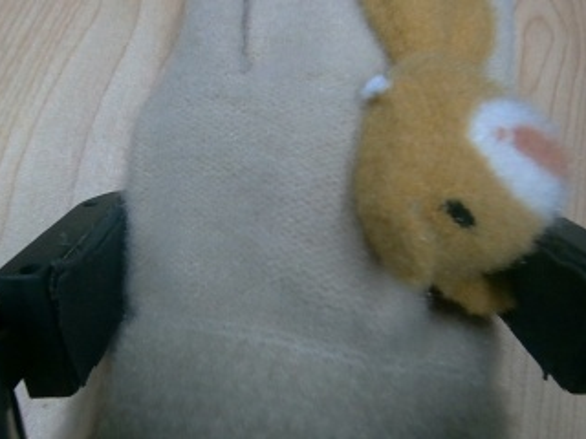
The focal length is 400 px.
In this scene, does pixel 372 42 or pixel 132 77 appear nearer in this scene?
pixel 372 42

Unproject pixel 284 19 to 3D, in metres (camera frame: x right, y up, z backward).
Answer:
(-0.002, 0.048, -0.095)

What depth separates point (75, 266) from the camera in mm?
67

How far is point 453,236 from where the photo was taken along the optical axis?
7.3 cm

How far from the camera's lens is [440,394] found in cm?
7.5

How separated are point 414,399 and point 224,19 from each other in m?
0.096

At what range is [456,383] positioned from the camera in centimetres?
7.7

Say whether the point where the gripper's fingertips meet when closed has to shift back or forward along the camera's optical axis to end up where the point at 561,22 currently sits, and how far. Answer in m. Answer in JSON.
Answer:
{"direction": "forward", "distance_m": 0.029}

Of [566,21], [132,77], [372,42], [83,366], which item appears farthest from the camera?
[566,21]

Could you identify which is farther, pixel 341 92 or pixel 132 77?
pixel 132 77

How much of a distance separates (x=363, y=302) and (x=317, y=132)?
35 millimetres

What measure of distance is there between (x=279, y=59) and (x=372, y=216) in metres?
0.043

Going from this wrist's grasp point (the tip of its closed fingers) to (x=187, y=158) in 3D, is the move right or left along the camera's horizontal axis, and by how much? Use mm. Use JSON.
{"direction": "left", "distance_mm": 23}

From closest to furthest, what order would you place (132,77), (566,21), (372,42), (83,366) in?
1. (83,366)
2. (372,42)
3. (132,77)
4. (566,21)

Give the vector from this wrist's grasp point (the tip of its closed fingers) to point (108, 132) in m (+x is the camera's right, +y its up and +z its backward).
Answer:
(-0.053, 0.020, -0.004)

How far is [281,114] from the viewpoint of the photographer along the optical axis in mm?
84

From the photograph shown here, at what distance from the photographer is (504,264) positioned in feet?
0.255

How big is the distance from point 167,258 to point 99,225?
15 mm

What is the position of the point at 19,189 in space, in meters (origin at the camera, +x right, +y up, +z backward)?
(-0.075, 0.008, -0.104)

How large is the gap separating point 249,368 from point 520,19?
142mm

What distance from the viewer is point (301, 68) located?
88 mm

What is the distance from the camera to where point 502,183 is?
7.1 cm

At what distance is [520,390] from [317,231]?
2.79 inches

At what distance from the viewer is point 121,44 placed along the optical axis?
0.121 metres

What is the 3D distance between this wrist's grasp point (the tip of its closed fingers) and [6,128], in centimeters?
8.4

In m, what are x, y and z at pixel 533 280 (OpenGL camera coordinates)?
(0.045, -0.012, -0.076)
